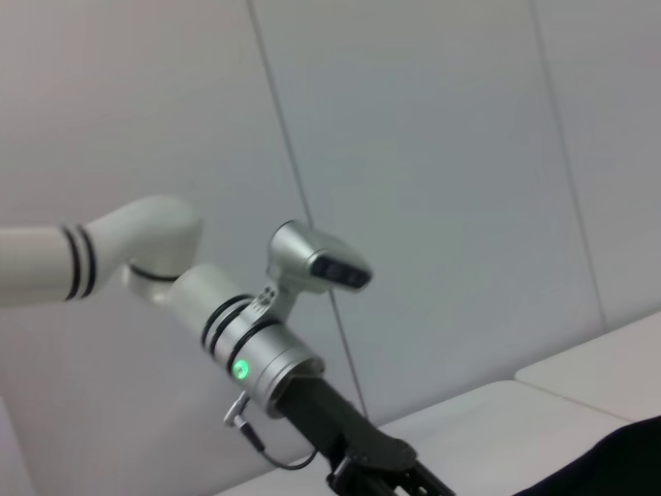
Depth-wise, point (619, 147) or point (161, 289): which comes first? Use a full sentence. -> Between point (619, 147) and point (161, 289), the one more in the foreground is point (161, 289).
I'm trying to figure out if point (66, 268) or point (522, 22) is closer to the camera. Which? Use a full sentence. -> The nearer to the camera, of point (66, 268) and point (522, 22), is point (66, 268).
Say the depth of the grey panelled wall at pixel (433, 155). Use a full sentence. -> The grey panelled wall at pixel (433, 155) lies at roughly 82.4 cm from the camera.
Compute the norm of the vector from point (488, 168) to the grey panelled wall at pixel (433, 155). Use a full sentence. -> The segment joining point (488, 168) and the grey panelled wall at pixel (433, 155) has a length of 8.2 cm.
